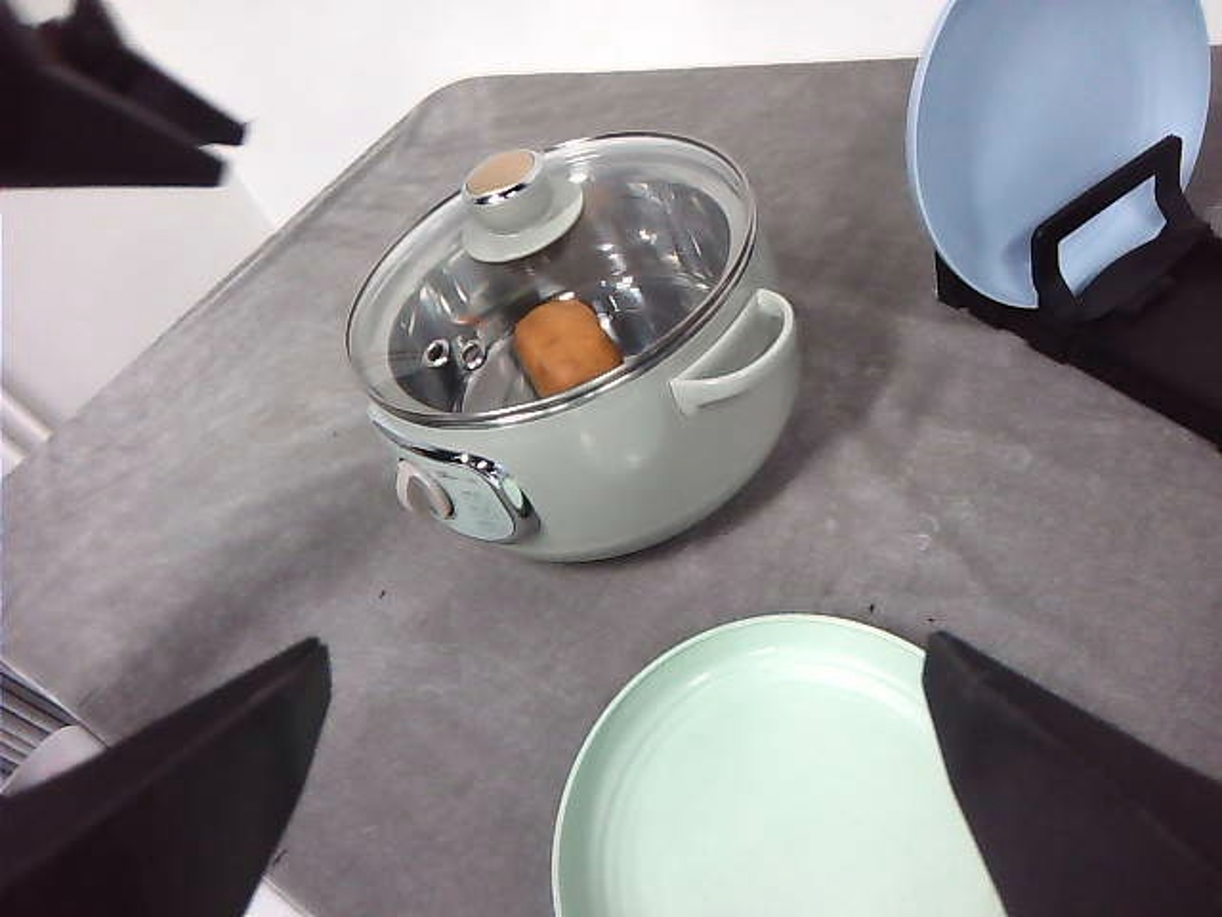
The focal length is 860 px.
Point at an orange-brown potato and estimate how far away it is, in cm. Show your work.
Location: (562, 344)
Edges: (521, 364), (600, 325)
Apparent size = sqrt((600 - 521)^2 + (364 - 325)^2) = 88 px
Actual size ≈ 5.2 cm
Distance from the camera = focal length * actual size / apparent size = 860 * 5.2 / 88 = 50.8 cm
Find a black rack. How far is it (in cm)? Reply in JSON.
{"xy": [1142, 325], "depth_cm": 48.0}
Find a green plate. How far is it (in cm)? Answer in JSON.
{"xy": [760, 774], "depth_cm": 39.0}
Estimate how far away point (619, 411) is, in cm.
40.7
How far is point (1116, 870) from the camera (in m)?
0.082
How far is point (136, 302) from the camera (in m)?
1.452
